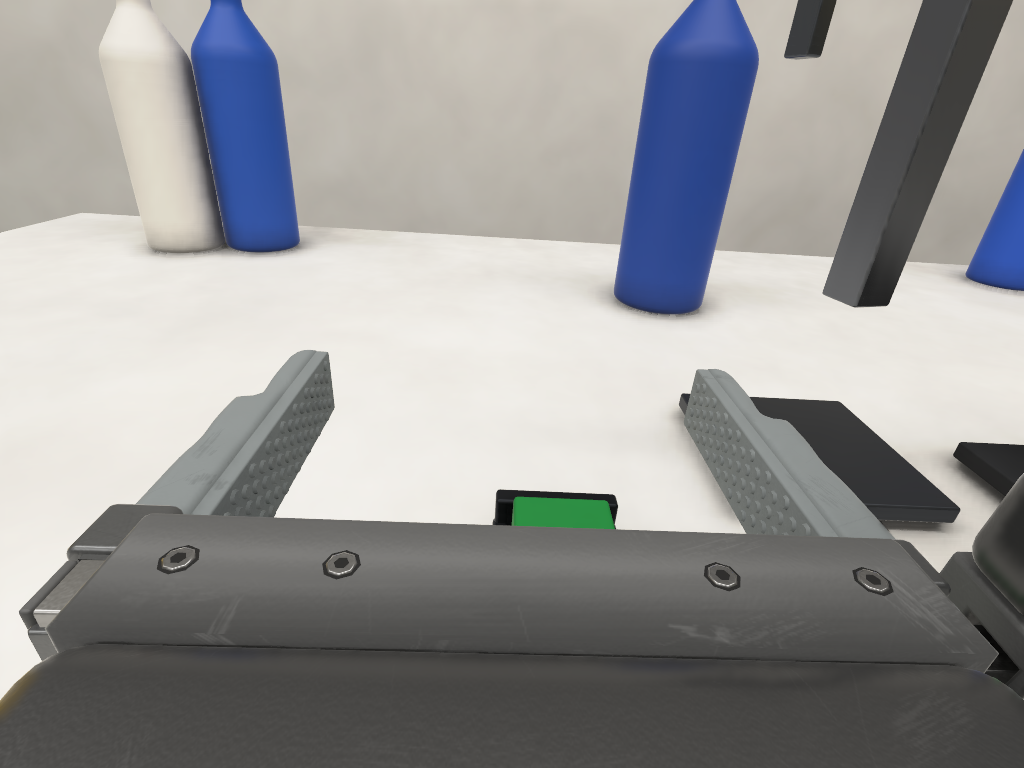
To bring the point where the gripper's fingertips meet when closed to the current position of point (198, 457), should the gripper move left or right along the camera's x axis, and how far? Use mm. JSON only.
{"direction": "left", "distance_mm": 64}

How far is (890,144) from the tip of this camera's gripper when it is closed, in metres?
0.260

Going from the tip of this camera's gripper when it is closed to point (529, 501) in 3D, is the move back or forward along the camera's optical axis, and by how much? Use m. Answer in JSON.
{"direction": "forward", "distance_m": 0.075}

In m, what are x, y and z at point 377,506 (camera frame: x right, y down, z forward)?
(-0.079, 0.072, 0.307)

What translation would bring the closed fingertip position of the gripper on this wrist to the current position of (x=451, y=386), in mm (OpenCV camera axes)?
(-51, 1, 279)

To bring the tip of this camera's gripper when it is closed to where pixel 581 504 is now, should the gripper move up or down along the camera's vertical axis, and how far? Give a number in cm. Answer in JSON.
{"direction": "down", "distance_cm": 5.3}

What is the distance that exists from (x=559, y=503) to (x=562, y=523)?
13 millimetres

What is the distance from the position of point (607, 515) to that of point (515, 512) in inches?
1.61

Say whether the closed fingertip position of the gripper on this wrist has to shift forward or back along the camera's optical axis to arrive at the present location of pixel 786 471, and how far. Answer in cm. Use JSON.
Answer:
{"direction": "back", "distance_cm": 4.8}

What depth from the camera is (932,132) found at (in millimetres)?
262

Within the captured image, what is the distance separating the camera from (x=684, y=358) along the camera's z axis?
52.4 cm

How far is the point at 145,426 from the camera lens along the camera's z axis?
14.36 inches

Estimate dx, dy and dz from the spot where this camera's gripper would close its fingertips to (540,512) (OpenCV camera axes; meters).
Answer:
(0.012, 0.055, 0.069)

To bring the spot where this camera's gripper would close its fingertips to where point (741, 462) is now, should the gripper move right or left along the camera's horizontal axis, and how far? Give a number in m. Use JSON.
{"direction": "right", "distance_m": 0.056}

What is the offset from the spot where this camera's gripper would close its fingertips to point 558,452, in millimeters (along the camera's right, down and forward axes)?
(32, 46, 203)

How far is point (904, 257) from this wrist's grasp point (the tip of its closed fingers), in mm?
265

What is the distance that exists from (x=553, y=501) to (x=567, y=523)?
0.59 inches

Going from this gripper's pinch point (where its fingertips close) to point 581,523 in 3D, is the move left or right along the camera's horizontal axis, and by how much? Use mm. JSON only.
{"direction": "right", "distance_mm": 30}

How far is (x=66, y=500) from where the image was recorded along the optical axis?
0.296 meters

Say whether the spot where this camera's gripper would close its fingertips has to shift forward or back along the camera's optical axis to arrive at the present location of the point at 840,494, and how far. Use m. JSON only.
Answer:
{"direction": "back", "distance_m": 0.056}
